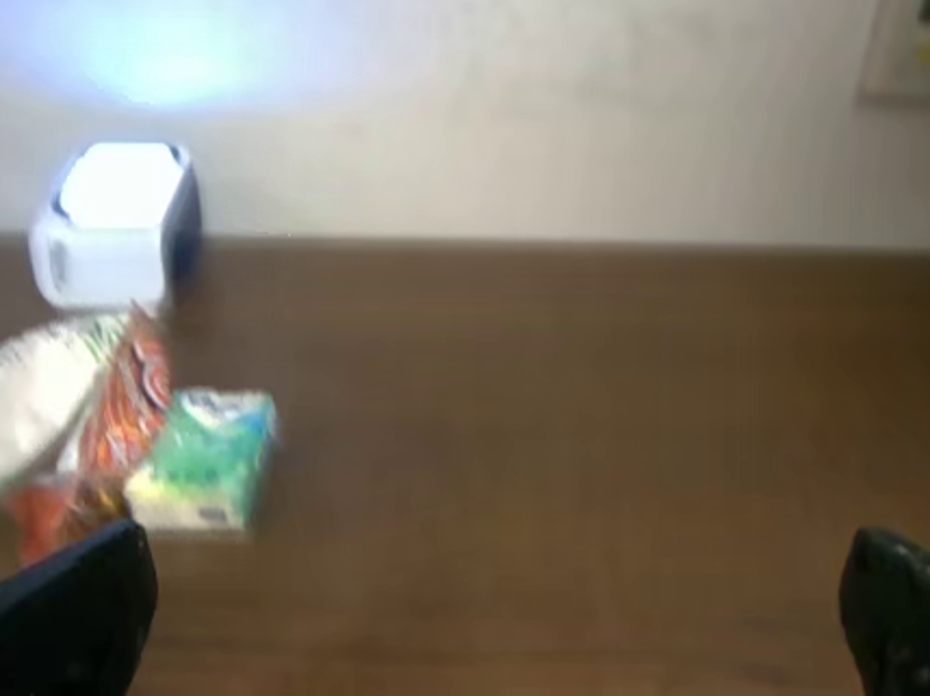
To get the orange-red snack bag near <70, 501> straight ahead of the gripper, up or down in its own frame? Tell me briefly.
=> Move the gripper down.
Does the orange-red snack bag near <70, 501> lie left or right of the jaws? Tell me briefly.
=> Hmm, left.
